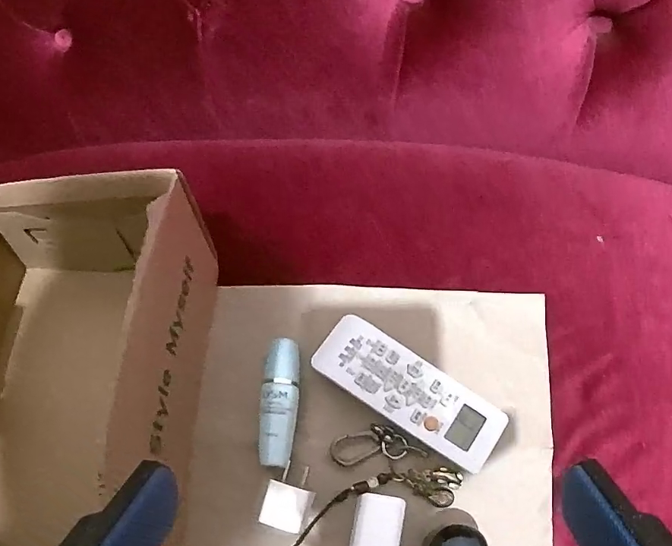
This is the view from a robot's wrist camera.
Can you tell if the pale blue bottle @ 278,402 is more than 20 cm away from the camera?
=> yes
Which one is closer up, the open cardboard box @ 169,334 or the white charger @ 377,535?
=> white charger
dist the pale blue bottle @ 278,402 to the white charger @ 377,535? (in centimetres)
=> 10.3
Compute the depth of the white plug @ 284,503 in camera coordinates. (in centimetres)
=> 25.2
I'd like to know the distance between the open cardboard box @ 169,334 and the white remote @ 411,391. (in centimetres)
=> 15.4
